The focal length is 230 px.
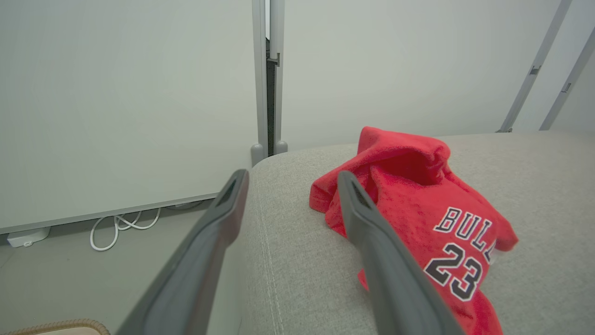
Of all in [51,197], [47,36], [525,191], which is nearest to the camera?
[525,191]

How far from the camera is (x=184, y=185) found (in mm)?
696

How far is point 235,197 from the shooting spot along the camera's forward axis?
0.09 m

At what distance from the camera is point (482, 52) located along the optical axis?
736 mm

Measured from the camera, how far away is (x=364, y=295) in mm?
199

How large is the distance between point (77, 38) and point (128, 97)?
0.14 m

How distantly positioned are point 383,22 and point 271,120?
41.4 centimetres

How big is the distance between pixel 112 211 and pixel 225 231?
2.585 ft

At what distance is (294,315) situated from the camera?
7.84 inches

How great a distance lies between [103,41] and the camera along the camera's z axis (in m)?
0.46

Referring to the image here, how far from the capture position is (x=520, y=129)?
0.93 m

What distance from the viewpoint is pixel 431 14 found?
630 millimetres

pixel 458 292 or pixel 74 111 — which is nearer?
pixel 458 292

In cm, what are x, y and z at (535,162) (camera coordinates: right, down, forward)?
(45.5, -0.8, 40.4)

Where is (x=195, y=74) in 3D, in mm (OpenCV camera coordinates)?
(-244, -226, 552)

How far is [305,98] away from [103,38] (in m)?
0.49

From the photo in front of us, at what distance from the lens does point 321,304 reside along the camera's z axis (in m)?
0.20

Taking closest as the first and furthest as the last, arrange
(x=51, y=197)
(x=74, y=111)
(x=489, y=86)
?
1. (x=74, y=111)
2. (x=51, y=197)
3. (x=489, y=86)

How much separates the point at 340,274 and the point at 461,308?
9.8 centimetres

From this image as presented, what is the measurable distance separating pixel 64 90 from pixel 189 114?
263 millimetres

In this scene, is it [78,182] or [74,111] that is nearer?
[74,111]

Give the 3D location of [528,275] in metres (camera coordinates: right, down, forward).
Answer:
(0.230, 0.108, 0.208)

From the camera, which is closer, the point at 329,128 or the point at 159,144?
the point at 159,144
